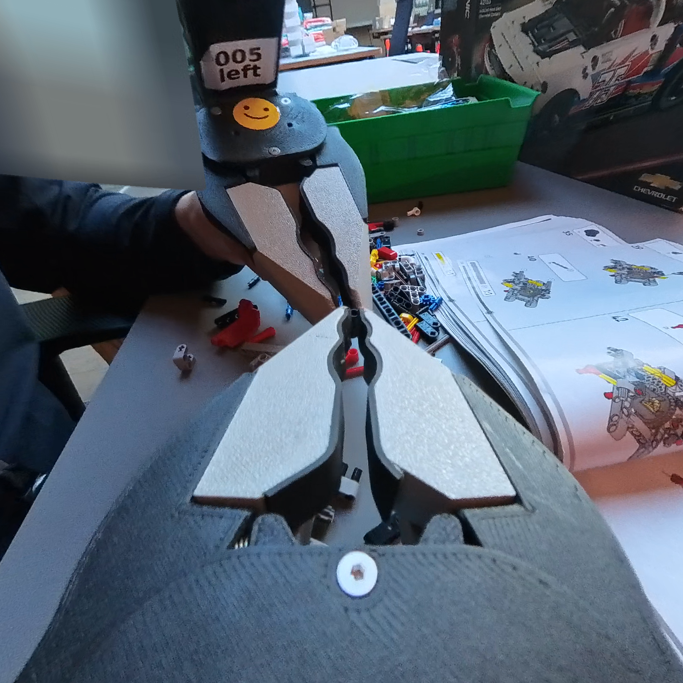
Operator: how far away is point (278,460) from point (278,118)
Use millimeters. Format: JSON
Robot: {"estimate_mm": 196}
Operator: Is point (6,444) more than 460 mm from where the picture was taken? Format: JSON
Robot: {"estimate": false}
Operator: Range to point (342,29) in millimeters? Format: JSON
Robot: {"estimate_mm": 3382}
Operator: Give the depth of point (278,460) relative to the camera. Use millimeters. Format: JSON
Robot: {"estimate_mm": 72}
Operator: Estimate how far from the lens point (635,290) is. Use millimeters. Format: JSON
Robot: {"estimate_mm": 235}
Operator: Looking at this photo, what's the depth of point (663,578) in millimeters? Format: JSON
Robot: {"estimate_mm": 129}
Operator: Determine whether point (278,118) is located at a distance greater than 400 mm from the camera. Format: JSON
Robot: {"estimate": false}
